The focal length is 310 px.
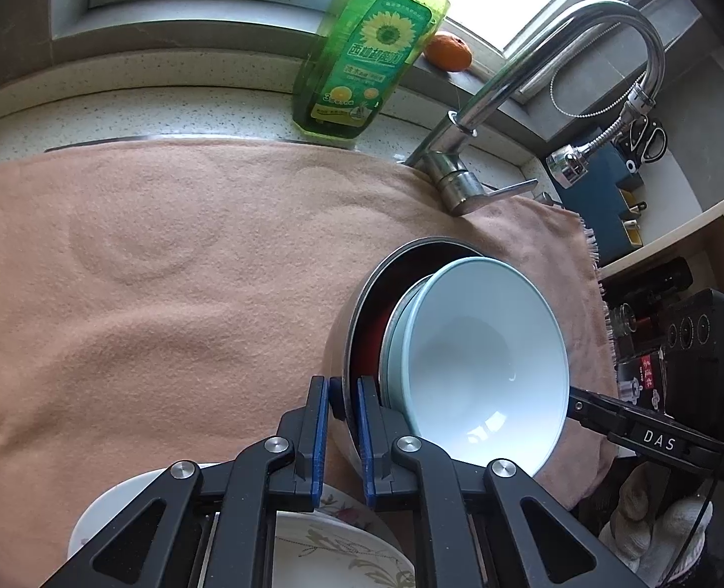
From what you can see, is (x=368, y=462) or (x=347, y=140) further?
(x=347, y=140)

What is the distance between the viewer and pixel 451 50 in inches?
12.19

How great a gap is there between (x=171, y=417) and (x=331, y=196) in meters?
0.19

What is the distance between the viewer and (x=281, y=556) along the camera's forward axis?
0.10 m

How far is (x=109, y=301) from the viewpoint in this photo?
0.432ft

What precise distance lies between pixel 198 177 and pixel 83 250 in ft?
0.32

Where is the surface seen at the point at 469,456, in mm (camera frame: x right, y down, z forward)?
(53, 77, 126)

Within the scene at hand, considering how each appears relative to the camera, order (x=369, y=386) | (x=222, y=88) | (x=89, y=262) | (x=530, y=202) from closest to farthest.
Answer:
(x=369, y=386), (x=89, y=262), (x=222, y=88), (x=530, y=202)

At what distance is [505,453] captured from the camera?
12.5 centimetres

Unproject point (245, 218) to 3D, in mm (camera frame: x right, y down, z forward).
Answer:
(-77, -51, 191)

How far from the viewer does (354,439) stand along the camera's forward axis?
10.5 centimetres

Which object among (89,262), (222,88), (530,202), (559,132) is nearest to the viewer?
(89,262)

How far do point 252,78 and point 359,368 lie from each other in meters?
0.34

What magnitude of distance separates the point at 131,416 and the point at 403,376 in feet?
0.46

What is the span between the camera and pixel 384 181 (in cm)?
26.5

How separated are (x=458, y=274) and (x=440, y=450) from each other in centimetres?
8.4

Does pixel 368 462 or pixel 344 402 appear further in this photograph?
pixel 344 402

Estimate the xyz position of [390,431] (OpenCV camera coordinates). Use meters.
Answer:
(0.009, 0.042, 0.086)

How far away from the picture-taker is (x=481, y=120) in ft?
0.78

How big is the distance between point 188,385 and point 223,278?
67mm

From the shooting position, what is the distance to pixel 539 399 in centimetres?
13.9

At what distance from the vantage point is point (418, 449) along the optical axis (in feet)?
0.25
